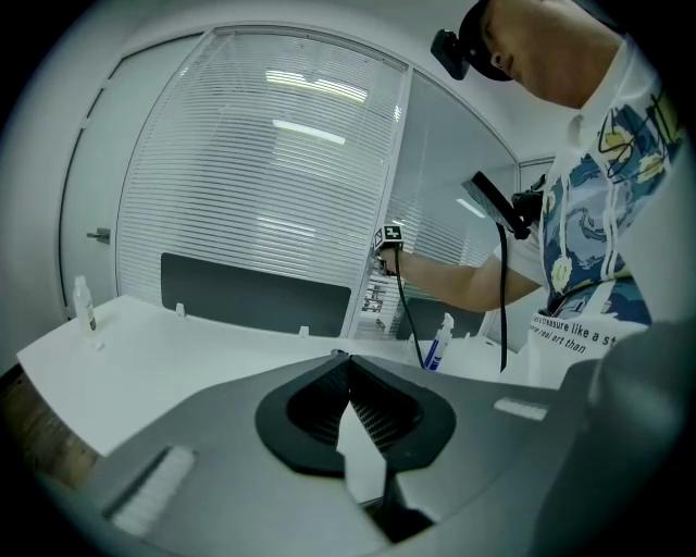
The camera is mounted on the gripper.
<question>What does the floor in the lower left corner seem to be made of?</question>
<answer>Wood or wood-look planks</answer>
<question>Is the point at (202, 327) more in the foreground than the point at (327, 144)? (yes/no)</question>
<answer>yes</answer>
<question>Find the real distance, not the image one, between the point at (418, 148) and the spot at pixel (439, 339). Answer in metres.</question>
<answer>0.913</answer>
<question>Can you tell how far the spot at pixel (439, 339) is from the camera? Answer in metres.</question>
<answer>0.582</answer>
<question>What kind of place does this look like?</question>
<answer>It looks like an office room with a glass partition covered by blinds.</answer>
<question>0.52 m — is the point at (377, 308) closer than that to the camera? (yes/no)</question>
<answer>no</answer>
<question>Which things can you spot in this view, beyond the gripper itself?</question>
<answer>Person, bottles, table, dark panels, blinds, door</answer>
